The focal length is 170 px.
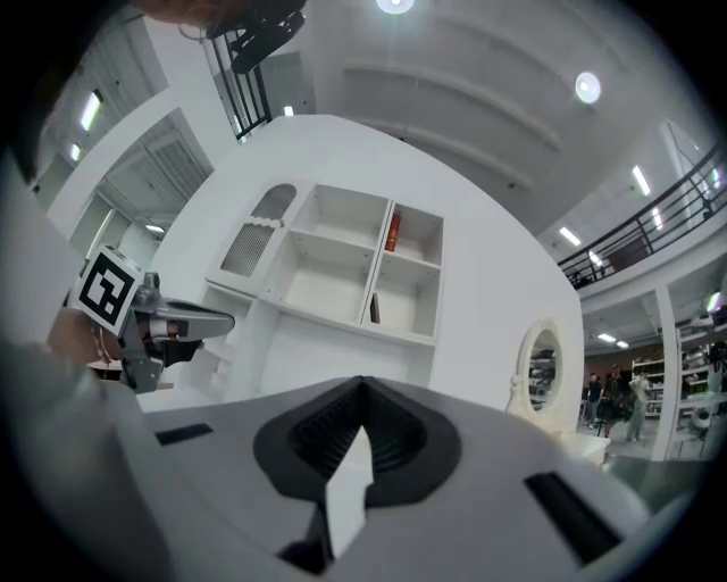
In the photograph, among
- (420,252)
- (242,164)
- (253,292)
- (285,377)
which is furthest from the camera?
(242,164)

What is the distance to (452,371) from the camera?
2.568 feet

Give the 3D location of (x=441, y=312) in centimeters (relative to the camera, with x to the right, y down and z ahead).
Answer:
(28.8, 7.4, 62.0)

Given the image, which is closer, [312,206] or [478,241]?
[312,206]

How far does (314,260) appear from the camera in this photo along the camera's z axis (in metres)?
0.904

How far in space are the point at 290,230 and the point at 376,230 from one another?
0.508 meters

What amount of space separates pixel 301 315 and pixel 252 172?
4.560ft

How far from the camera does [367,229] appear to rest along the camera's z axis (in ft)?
3.228

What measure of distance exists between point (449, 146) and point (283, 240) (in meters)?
4.985

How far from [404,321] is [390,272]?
0.258 metres

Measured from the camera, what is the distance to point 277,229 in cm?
66.0

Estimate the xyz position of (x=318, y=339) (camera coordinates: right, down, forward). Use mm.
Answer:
(-228, 225, 791)

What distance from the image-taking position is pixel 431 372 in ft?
1.814

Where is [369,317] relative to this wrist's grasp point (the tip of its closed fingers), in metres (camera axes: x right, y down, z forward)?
(0.020, 0.037, 0.502)

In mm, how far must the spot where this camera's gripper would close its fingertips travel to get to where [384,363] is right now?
740

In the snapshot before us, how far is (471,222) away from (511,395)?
1.209 m

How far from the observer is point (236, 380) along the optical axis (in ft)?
1.689

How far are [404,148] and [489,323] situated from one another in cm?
171.7

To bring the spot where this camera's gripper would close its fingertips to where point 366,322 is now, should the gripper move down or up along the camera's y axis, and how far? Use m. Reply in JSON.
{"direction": "down", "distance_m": 0.050}

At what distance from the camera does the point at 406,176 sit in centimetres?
119.8

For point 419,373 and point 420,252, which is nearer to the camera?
point 419,373

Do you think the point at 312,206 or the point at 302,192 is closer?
the point at 302,192

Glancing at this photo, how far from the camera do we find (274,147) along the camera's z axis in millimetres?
1248

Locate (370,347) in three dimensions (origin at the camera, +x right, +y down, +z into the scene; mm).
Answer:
(23, 263, 801)

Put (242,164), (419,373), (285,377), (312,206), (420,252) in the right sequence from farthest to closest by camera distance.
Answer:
(242,164)
(420,252)
(312,206)
(285,377)
(419,373)

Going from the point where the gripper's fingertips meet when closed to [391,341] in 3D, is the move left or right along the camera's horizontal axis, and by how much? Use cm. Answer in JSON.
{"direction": "right", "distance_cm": 12.5}

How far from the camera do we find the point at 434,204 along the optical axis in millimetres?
1123
